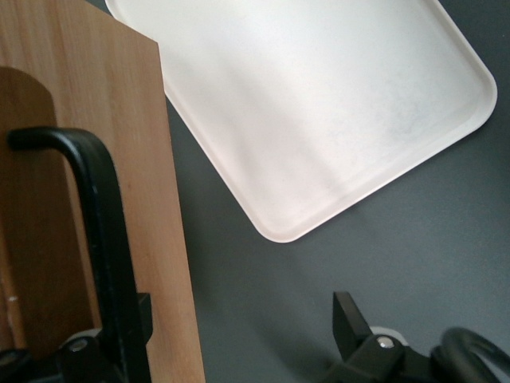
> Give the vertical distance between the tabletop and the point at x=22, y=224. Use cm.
Roughly 26.1 cm.
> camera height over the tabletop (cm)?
Roughly 33.7 cm.
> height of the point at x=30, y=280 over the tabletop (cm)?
Roughly 26.3 cm.
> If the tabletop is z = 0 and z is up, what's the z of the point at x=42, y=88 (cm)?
Roughly 23.9 cm.
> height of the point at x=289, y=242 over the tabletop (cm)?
Roughly 0.0 cm.
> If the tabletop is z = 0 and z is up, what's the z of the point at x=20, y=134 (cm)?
Roughly 25.7 cm.
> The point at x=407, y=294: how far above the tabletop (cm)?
Roughly 0.0 cm.
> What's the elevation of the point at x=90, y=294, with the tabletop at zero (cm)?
Roughly 24.1 cm.
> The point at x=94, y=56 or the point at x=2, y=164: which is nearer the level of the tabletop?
The point at x=94, y=56.
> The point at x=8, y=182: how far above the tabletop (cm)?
Roughly 26.2 cm.
